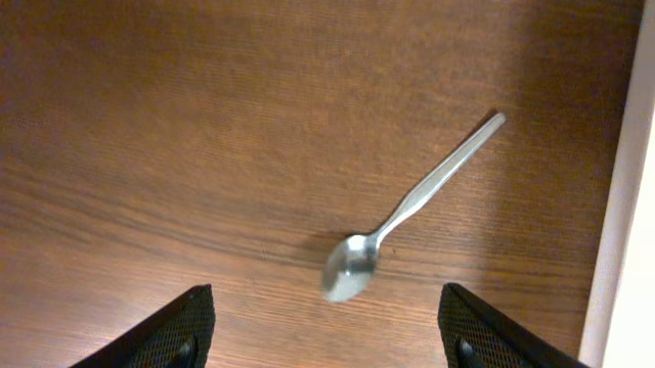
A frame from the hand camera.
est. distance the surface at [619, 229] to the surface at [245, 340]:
223 mm.
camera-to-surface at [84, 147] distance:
197 mm.
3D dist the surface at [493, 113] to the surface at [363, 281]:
122 mm.
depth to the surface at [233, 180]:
194 mm.
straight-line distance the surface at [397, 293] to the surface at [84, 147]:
206 mm.
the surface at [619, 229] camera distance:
180 mm.
